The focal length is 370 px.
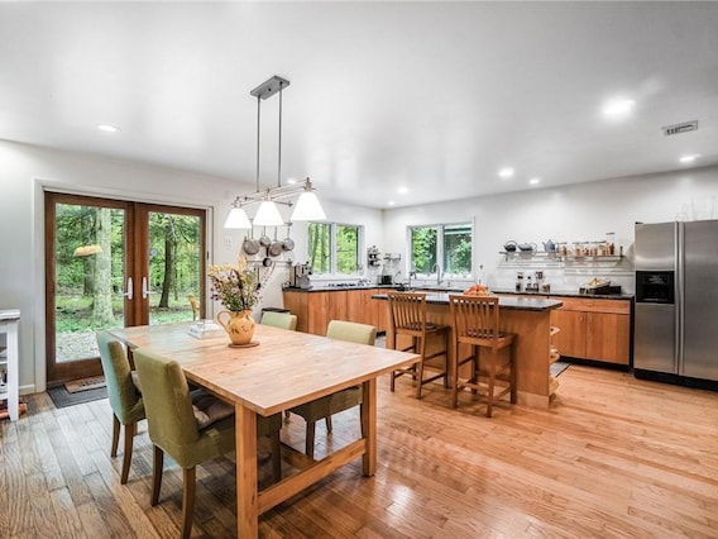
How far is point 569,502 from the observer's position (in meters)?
1.96

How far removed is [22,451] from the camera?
8.77 ft

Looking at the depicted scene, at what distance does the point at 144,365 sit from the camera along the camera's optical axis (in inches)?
70.0

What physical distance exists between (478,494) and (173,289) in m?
4.19

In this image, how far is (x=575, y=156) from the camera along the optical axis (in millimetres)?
3924

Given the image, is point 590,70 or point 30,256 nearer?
point 590,70

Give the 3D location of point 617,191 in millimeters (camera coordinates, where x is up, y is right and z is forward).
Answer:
(1048, 3488, 4869)

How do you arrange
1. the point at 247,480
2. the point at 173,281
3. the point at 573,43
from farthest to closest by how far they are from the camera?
the point at 173,281 > the point at 573,43 > the point at 247,480

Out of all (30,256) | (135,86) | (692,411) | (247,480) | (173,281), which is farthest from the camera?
(173,281)

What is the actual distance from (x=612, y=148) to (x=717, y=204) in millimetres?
1779

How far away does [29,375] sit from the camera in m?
3.80

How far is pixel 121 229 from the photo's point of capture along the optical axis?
445cm

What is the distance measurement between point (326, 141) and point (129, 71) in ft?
5.46

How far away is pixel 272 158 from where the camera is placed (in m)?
4.25

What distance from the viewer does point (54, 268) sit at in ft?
13.2

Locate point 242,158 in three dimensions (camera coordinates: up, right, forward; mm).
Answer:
(1235, -1299, 4211)

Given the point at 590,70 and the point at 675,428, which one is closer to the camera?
the point at 590,70

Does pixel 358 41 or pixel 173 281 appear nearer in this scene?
pixel 358 41

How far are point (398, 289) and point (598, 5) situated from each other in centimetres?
534

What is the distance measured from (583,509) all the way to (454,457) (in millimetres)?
768

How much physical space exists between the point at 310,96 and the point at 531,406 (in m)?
3.18

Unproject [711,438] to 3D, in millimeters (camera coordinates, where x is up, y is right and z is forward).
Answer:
(-1247, 2604, 2641)

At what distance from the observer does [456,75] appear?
2.33 m
